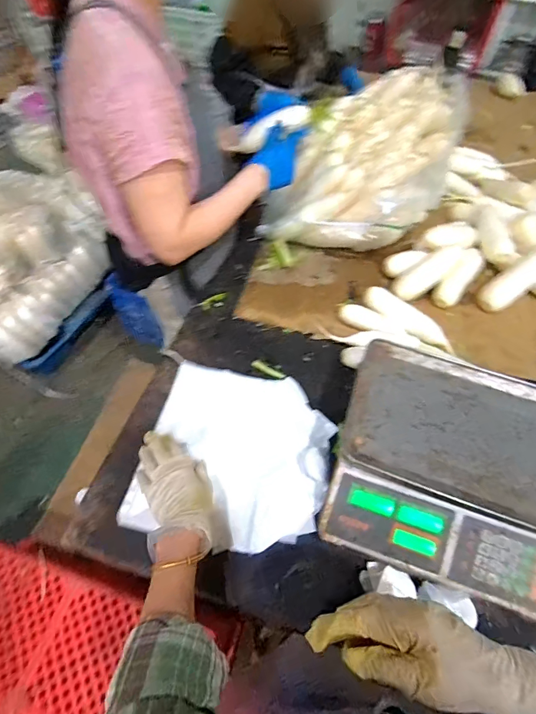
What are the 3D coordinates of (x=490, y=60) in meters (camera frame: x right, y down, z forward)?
(0.881, -1.174, 1.474)

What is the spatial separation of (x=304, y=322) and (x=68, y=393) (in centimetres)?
117.2

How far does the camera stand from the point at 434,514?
51.7 cm

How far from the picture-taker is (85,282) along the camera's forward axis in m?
1.66

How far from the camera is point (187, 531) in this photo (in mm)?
442

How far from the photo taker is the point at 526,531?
490 mm

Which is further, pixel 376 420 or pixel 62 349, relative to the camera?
pixel 62 349

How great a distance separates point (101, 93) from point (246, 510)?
2.072 ft

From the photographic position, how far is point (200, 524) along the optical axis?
458 mm

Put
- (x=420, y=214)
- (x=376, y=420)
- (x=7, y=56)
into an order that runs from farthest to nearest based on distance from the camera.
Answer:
(x=7, y=56) → (x=420, y=214) → (x=376, y=420)

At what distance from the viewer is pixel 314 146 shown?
0.88 metres

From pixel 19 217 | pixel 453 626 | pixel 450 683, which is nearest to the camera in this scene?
pixel 450 683

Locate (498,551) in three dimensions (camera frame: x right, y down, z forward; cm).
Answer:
(30.7, 26.0, 49.7)

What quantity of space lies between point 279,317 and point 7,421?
152.3 centimetres

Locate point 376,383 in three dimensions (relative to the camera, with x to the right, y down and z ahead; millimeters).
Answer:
(172, 43, 596)

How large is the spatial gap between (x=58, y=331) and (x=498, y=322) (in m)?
1.54

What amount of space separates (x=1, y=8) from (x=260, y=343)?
7.728ft

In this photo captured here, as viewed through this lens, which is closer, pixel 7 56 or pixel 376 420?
pixel 376 420

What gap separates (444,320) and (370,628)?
2.205 feet

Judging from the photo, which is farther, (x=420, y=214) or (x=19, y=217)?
(x=19, y=217)

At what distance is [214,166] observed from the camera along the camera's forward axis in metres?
0.74

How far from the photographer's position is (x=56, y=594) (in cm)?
66.5

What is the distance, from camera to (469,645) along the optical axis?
294mm
